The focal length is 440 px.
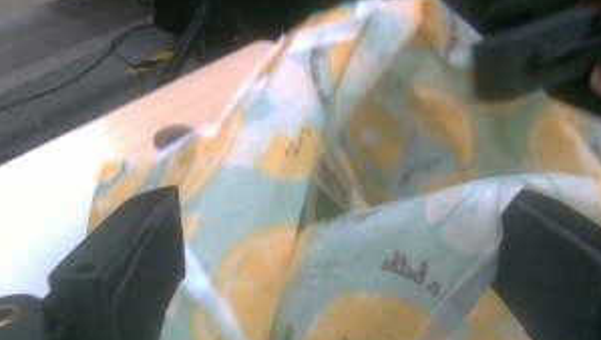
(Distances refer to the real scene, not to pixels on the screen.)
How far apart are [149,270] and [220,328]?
0.034m

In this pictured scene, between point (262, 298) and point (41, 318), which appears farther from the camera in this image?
point (262, 298)

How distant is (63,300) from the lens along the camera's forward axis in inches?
2.47

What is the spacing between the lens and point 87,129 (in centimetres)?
47.6

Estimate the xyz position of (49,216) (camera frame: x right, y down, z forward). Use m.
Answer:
(-0.217, 0.040, 0.369)

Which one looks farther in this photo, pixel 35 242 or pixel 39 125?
pixel 39 125

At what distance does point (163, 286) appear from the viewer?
3.32 inches

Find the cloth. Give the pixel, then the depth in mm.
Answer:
(340, 276), 111 mm

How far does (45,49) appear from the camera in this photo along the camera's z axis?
1.695 meters

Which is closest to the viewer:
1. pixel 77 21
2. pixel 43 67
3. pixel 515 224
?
pixel 515 224

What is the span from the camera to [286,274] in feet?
0.394

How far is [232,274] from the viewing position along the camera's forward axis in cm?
11.4

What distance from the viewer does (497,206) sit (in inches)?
3.71

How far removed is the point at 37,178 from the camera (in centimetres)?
41.7

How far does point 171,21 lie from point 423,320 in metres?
1.688

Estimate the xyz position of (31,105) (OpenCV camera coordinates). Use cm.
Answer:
(-91.2, -21.7, 146.1)

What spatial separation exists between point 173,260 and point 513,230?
0.070m

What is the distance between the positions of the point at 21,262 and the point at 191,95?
0.913ft
